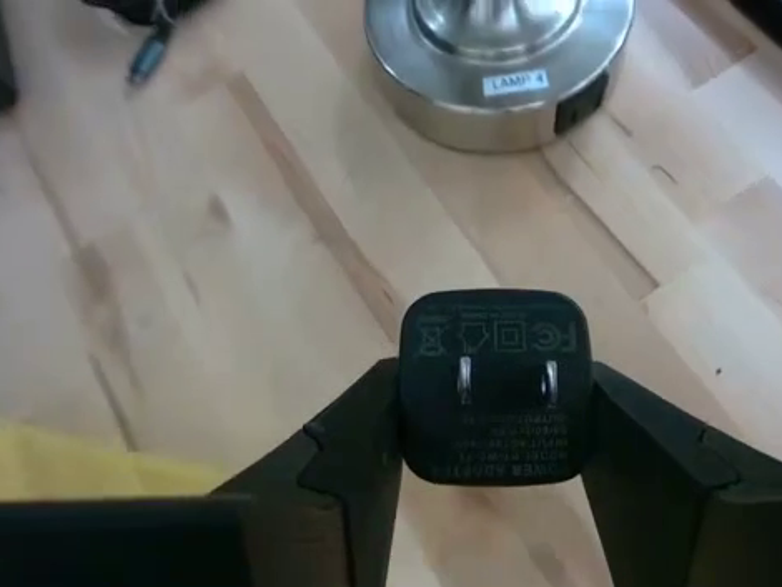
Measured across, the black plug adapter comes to thirty-two millimetres.
